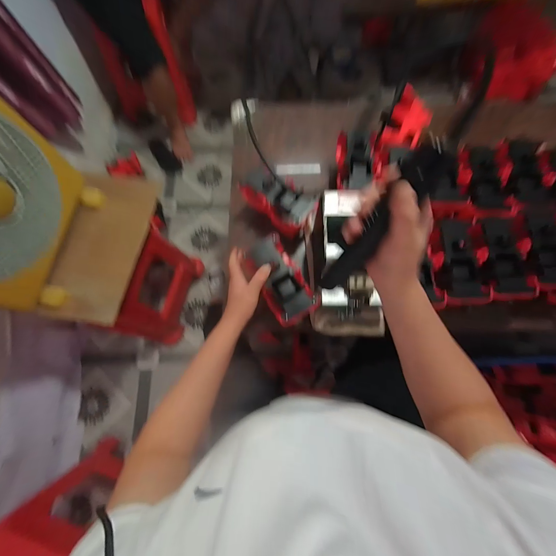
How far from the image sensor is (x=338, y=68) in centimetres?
168.0

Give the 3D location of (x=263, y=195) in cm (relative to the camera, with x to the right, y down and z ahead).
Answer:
(-2.9, -16.1, 50.5)

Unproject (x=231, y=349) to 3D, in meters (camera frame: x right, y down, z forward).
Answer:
(-0.076, 0.117, 0.424)

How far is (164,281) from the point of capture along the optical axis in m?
1.248

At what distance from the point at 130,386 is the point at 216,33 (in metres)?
1.881

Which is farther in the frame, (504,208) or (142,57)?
(142,57)

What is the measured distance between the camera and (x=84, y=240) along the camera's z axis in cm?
71.7

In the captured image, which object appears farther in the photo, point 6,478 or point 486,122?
point 6,478

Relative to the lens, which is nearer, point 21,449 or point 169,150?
point 21,449

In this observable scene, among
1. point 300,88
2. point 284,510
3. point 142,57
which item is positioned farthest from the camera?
point 300,88

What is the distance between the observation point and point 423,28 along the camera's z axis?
1432 millimetres

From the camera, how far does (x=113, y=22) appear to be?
1.149 metres

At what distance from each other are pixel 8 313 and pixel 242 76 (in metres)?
1.697

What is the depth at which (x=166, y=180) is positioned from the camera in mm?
1451

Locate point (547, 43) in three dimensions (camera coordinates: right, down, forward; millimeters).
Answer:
(1415, -1231, 1359)

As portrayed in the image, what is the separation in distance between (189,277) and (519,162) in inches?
45.74

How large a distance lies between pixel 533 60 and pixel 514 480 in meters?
2.117

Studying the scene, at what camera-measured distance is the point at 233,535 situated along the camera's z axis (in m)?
0.184

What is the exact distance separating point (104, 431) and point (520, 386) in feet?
5.367

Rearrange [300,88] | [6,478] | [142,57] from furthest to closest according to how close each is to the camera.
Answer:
1. [300,88]
2. [142,57]
3. [6,478]

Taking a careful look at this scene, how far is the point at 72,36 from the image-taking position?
3.930 ft

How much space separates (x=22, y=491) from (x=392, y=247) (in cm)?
138.7

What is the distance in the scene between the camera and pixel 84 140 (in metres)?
1.249
